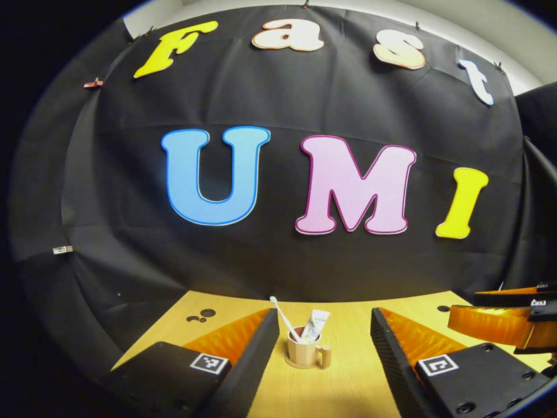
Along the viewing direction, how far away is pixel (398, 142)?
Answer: Roughly 21 in from the viewpoint.
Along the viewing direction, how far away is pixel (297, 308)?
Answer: Roughly 27 in from the viewpoint.
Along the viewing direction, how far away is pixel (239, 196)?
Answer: Roughly 24 in from the viewpoint.
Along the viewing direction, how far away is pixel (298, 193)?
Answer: Roughly 23 in from the viewpoint.
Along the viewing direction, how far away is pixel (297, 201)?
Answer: Roughly 24 in from the viewpoint.
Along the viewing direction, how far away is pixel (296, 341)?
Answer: Roughly 16 in from the viewpoint.
